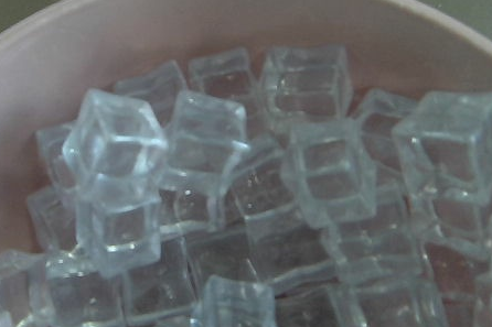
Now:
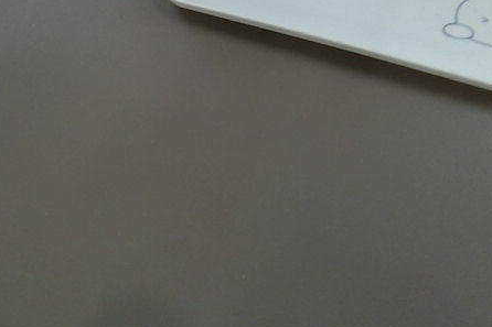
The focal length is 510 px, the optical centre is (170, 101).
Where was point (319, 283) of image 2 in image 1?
out of view
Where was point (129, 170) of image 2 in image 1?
out of view
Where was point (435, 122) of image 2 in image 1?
out of view
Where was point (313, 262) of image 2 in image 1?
out of view
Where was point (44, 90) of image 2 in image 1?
out of view
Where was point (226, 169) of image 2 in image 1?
out of view
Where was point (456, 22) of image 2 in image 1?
out of view
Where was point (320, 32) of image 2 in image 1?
out of view
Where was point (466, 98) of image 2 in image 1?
out of view
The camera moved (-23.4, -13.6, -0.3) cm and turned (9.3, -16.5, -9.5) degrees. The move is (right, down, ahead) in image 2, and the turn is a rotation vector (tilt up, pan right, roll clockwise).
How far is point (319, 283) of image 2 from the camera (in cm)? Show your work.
Same point in image 1: out of view, so can't triangulate
Depth ≈ 30.3 cm
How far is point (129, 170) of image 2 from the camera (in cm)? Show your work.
Same point in image 1: out of view, so can't triangulate
Depth ≈ 36.2 cm
